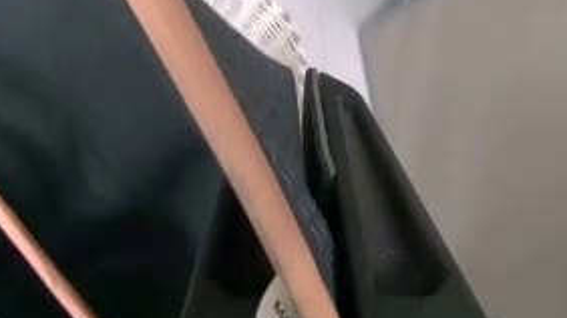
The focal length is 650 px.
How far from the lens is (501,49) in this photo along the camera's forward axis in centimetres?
124.0

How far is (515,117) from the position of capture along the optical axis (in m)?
1.202

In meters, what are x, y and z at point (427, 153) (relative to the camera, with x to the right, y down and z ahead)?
(0.296, -0.014, 1.371)

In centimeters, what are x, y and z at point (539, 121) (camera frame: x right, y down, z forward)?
(44.9, -6.8, 116.3)

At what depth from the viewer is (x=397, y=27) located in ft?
4.841

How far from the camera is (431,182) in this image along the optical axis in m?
1.358

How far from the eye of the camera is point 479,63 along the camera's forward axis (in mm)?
1278

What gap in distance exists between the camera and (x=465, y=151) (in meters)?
1.289

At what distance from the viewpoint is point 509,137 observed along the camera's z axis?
1.211 metres

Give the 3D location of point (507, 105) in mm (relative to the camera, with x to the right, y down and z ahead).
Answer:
(413, -102, 1220)

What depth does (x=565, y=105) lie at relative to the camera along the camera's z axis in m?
1.122

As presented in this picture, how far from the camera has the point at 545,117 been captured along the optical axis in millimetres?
1153
